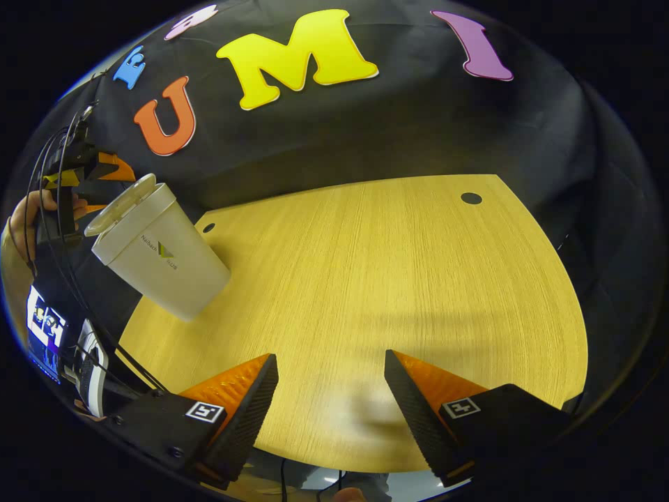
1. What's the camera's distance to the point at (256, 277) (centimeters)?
~47.9 centimeters
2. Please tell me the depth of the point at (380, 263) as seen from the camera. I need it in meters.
~0.418 meters
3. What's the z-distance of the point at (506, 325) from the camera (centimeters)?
~24.9 centimeters
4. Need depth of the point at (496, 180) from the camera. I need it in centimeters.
~51.1 centimeters
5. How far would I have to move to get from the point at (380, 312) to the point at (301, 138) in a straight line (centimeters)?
~52.0 centimeters
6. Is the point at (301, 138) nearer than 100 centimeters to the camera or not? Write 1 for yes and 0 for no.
1
